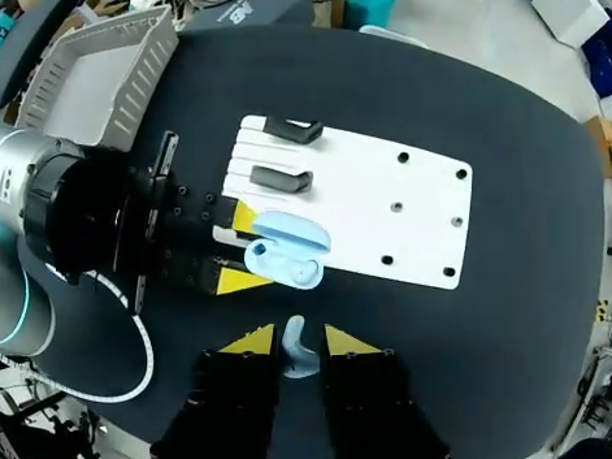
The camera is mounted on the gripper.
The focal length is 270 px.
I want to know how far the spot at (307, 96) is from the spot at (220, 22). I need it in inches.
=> 15.7
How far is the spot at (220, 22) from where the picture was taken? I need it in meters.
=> 0.481
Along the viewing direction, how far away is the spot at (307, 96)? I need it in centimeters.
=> 32.5
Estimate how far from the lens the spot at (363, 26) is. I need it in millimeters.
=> 923
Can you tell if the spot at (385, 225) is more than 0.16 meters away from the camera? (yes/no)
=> Yes
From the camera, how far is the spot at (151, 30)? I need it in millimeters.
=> 261
